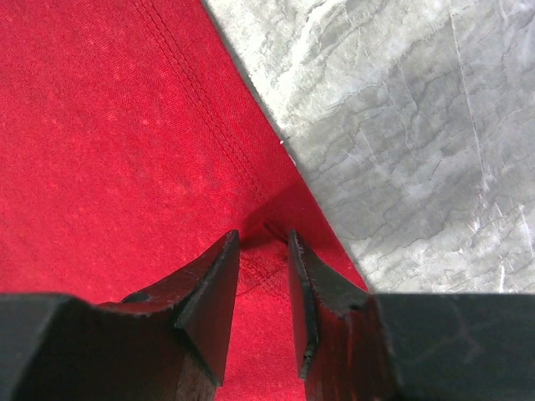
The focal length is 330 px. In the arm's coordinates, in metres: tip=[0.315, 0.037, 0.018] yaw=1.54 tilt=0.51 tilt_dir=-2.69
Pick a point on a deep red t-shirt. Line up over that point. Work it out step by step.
Deep red t-shirt: pixel (101, 134)
Spot straight below the gripper: (266, 232)
Gap right in the image ≈ -0.080 m
Gap up in the image ≈ 0.043 m
Image right, in the arm's axes = (cos(yaw), sin(yaw)) = (cos(1.54), sin(1.54)) = (0.031, 1.000)
Image up, in the arm's axes = (-sin(yaw), cos(yaw)) = (-1.000, 0.031)
Move = gap right × image right + gap up × image up = -0.080 × (0.031, 1.000) + 0.043 × (-1.000, 0.031) = (-0.045, -0.079) m
Target = tip + move = (0.315, 0.037) + (-0.045, -0.079) = (0.270, -0.042) m
Length of the move = √((-0.045)² + (-0.079)²) = 0.091 m
Lined up before moving (within 0.02 m)? 0.091 ≥ 0.02, so no
